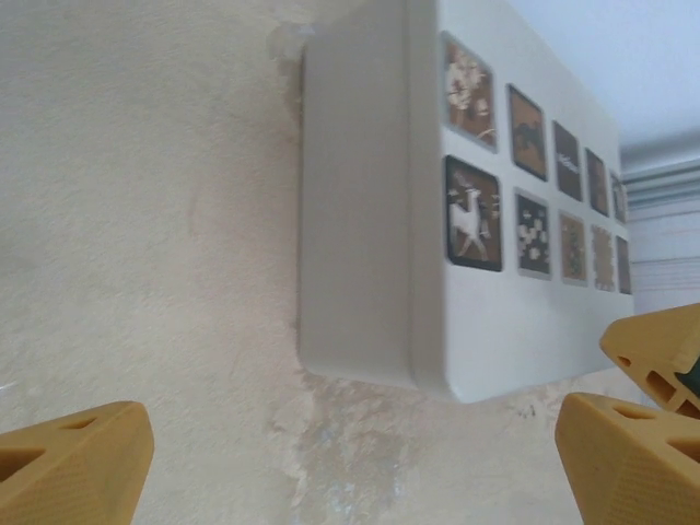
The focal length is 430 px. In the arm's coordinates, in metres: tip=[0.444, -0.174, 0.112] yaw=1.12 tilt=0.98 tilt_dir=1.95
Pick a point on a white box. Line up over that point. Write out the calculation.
White box: pixel (405, 306)
Spot straight below the gripper: (171, 385)
Error right in the picture ≈ 0.052 m
Error up in the picture ≈ 0.030 m
Picture right, in the arm's axes = (cos(yaw), sin(yaw)) = (cos(1.12), sin(1.12)) = (0.436, 0.900)
Picture up, in the arm's axes = (-sin(yaw), cos(yaw)) = (-0.900, 0.436)
Move = error right × picture right + error up × picture up = 0.052 × (0.436, 0.900) + 0.030 × (-0.900, 0.436) = (-0.004, 0.060) m
Target = tip + move = (0.444, -0.174) + (-0.004, 0.060) = (0.440, -0.114) m
Distance to move = √((-0.004)² + 0.060²) = 0.060 m
Lined up to begin with (within 0.02 m)? 0.060 ≥ 0.02, so no
